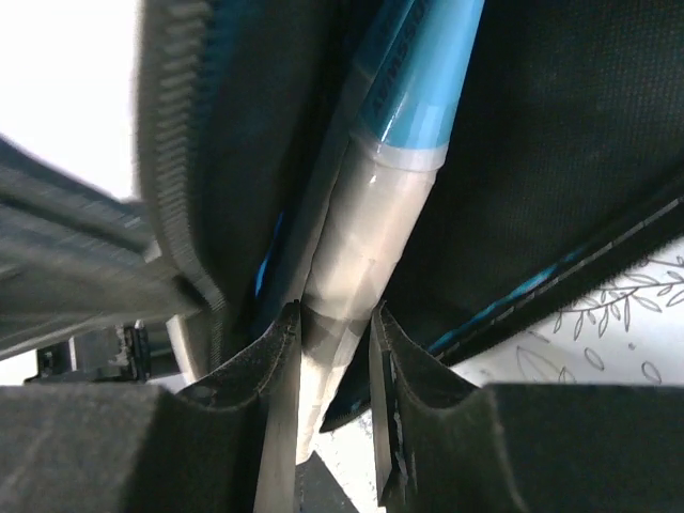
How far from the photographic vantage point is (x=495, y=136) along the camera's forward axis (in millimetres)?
145

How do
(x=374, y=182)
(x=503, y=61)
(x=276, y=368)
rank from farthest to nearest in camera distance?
(x=503, y=61)
(x=374, y=182)
(x=276, y=368)

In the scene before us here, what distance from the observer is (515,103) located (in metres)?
0.137

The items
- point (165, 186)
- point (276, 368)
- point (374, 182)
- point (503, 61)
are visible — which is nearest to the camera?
point (165, 186)

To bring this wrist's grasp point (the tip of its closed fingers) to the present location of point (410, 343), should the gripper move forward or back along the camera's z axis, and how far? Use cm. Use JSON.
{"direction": "back", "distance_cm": 4.4}

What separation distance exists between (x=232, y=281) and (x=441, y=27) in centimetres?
7.8

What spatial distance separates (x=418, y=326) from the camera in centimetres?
18.8

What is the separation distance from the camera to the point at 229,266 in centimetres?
10.4

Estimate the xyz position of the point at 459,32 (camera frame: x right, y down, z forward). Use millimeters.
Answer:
(26, -50, 92)

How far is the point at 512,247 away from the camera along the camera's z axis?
149 mm

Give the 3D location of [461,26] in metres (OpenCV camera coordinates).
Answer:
(0.026, -0.051, 0.091)

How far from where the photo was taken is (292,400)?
0.100 m

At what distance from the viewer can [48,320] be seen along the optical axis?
9.8cm

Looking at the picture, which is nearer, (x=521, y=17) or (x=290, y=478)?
(x=290, y=478)

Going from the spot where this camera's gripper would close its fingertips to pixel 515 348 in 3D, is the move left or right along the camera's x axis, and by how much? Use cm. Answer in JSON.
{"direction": "right", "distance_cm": 6.6}

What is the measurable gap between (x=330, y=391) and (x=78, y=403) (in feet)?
0.445

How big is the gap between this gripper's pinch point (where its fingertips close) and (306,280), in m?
0.017

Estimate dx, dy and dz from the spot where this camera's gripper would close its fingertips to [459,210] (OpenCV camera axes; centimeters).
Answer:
(4.6, -3.9, 1.2)

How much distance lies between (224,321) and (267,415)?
44 mm

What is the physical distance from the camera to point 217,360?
0.390 feet

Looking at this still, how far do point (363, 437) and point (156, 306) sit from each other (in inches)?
6.87

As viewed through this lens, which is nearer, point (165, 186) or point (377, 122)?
point (165, 186)

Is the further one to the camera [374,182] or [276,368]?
[374,182]

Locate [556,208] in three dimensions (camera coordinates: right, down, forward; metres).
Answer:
(0.070, -0.017, 0.136)

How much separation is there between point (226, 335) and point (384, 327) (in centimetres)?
4.4

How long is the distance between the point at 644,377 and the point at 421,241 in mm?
88

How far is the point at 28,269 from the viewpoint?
0.269 ft
